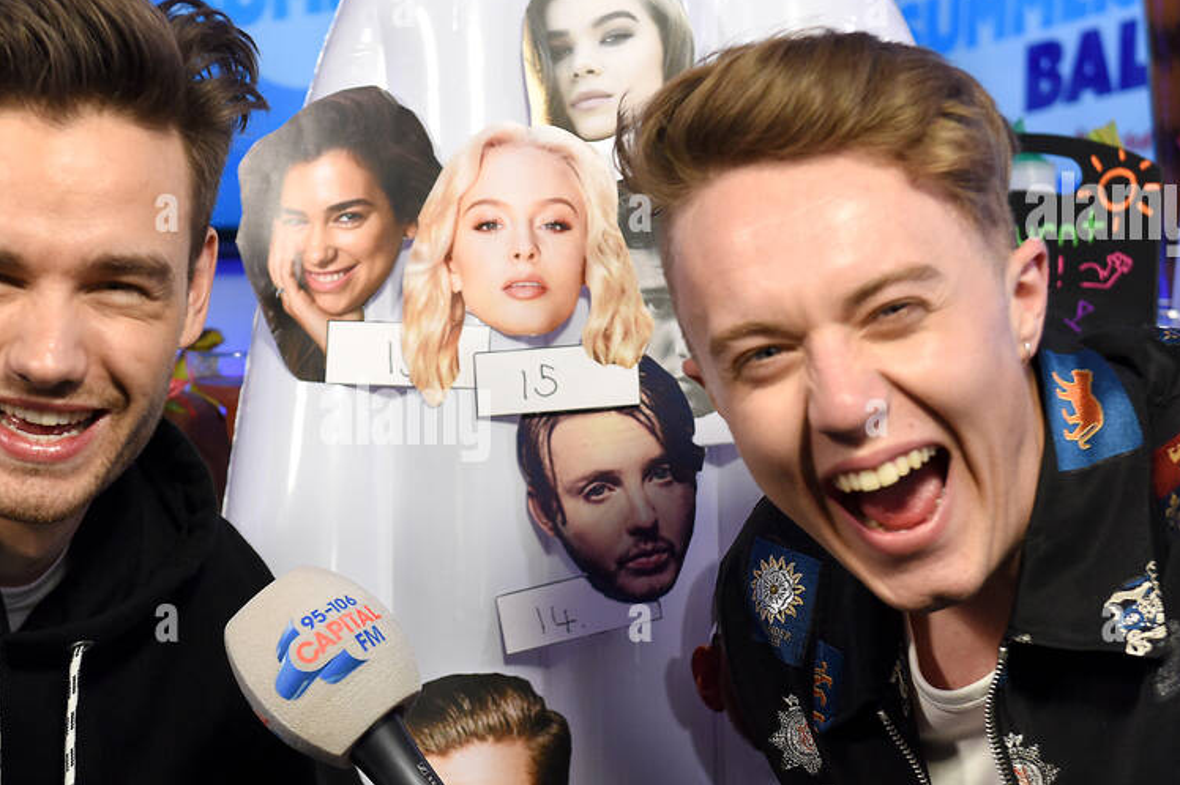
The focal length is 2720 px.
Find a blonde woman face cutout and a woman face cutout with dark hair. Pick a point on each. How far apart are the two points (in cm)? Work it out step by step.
Blonde woman face cutout: pixel (521, 243), depth ≈ 139.5 cm
Woman face cutout with dark hair: pixel (330, 215), depth ≈ 140.5 cm
Difference across the image ≈ 9.9 cm
Depth difference = 140.5 - 139.5 = 1.0 cm
Total distance = √(difference across the image² + depth difference²) = √(9.9² + 1.0²) = 10.0 cm
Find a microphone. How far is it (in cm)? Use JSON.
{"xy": [358, 722], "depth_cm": 108.7}
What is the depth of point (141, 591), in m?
1.23
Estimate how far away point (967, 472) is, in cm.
115.5
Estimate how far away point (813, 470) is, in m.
1.15
